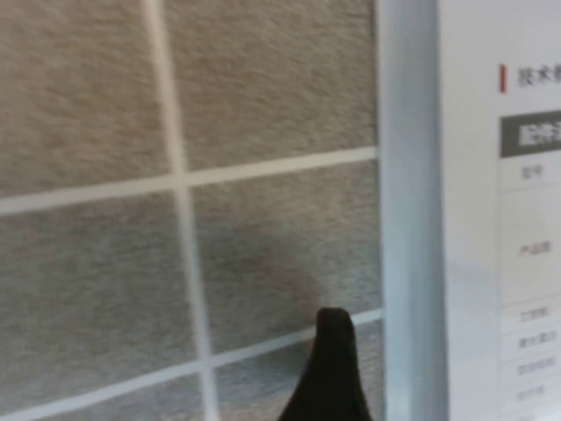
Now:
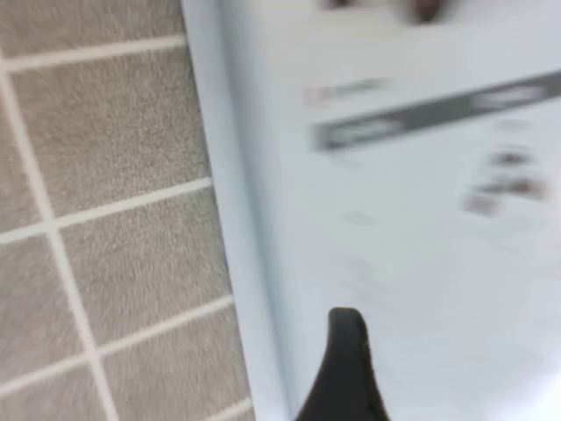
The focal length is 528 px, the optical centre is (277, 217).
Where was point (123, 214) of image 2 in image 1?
[268, 180]
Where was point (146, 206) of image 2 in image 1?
[298, 174]
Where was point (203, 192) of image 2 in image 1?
[369, 166]
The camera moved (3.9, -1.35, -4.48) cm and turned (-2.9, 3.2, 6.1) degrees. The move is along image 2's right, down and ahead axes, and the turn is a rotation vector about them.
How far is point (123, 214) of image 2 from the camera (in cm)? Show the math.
Same point in image 1: (268, 180)
Lens distortion: small
With the camera's turn undone = (268, 180) rotated by (2.9, -3.2, -6.1) degrees = (233, 156)
Parallax in x = 233 - 123 = 110 px
Pixels from centre = 233 - 277 = -44 px
Depth = (focal length · move right - pixels from centre · move ahead) / parallax = (528 · 3.9 - (-44) · (-4.48)) / 110 = (2059.2 - 197.12) / 110 = 1862.08 / 110 = 16.9 cm
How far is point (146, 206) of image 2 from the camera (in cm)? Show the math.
Same point in image 1: (298, 174)
Lens distortion: small
With the camera's turn undone = (298, 174) rotated by (2.9, -3.2, -6.1) degrees = (262, 147)
Parallax in x = 262 - 146 = 116 px
Pixels from centre = 262 - 277 = -15 px
Depth = (focal length · move right - pixels from centre · move ahead) / parallax = (528 · 3.9 - (-15) · (-4.48)) / 116 = (2059.2 - 67.2) / 116 = 1992 / 116 = 17.2 cm
